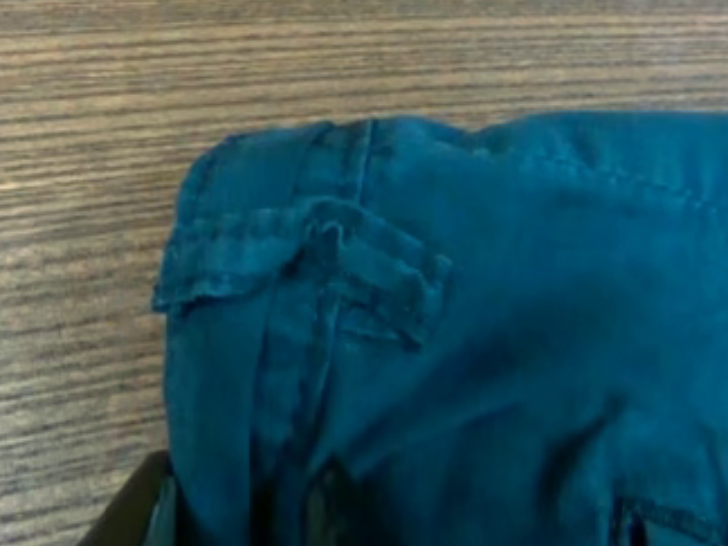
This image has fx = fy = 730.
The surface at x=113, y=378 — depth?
Somewhere near 10.5 cm.

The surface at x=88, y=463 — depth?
Somewhere near 10.1 cm.

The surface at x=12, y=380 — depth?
Somewhere near 10.0 cm.

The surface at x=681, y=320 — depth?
Somewhere near 13.9 cm.

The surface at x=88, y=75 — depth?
Somewhere near 11.8 cm.

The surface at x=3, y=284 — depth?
Somewhere near 10.4 cm.

